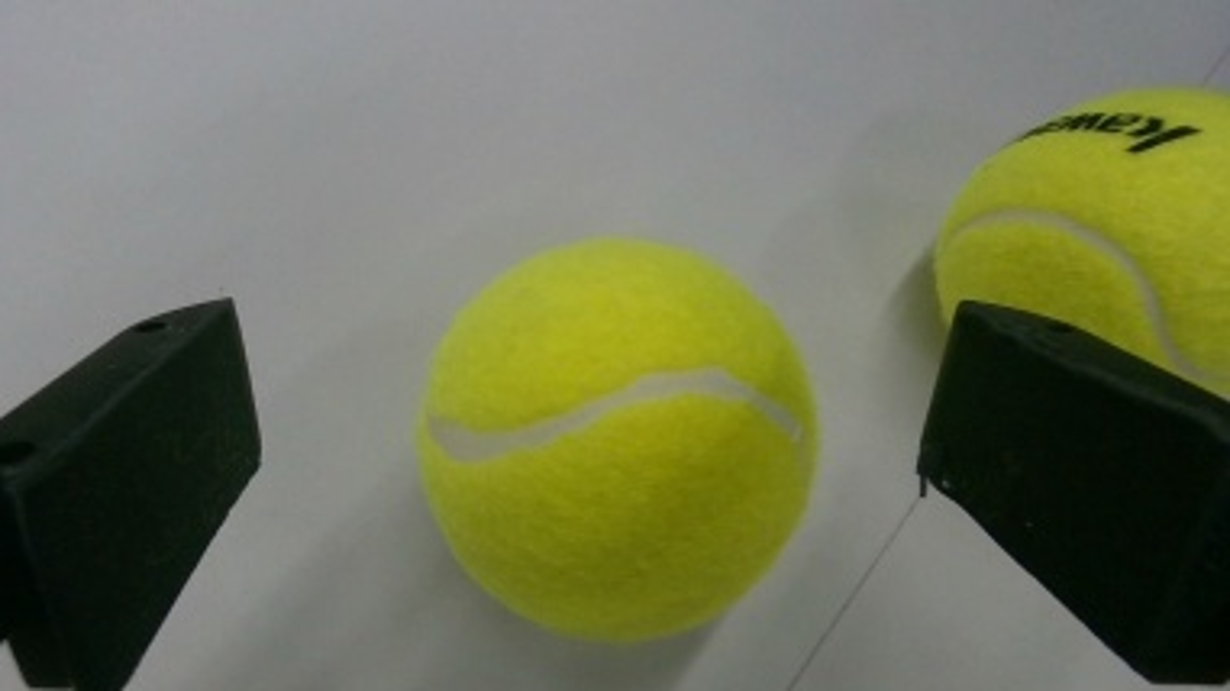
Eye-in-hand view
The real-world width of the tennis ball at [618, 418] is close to 6.0 cm.
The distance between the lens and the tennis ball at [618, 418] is 9.1 cm.
